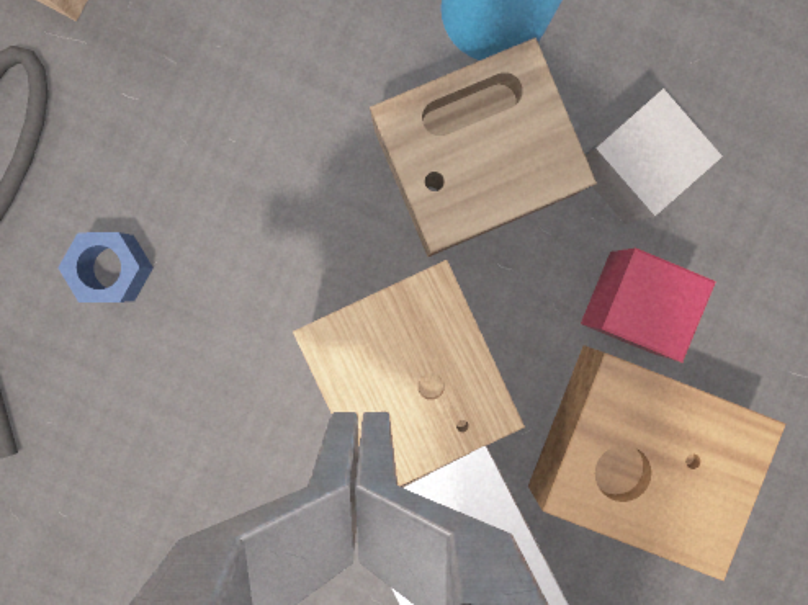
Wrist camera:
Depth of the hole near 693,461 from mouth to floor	0.5 centimeters
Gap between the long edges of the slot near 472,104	1.2 centimeters
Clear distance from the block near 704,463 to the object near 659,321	0.7 centimeters
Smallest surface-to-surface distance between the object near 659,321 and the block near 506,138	2.6 centimeters
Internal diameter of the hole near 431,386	0.9 centimeters
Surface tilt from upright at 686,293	90 degrees
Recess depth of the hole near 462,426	0.8 centimeters
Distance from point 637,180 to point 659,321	4.9 centimeters
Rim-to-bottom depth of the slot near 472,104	1.3 centimeters
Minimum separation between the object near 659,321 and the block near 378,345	4.0 centimeters
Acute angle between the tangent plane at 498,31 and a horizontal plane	90 degrees
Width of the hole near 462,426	0.4 centimeters
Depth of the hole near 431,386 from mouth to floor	0.5 centimeters
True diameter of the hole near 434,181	0.7 centimeters
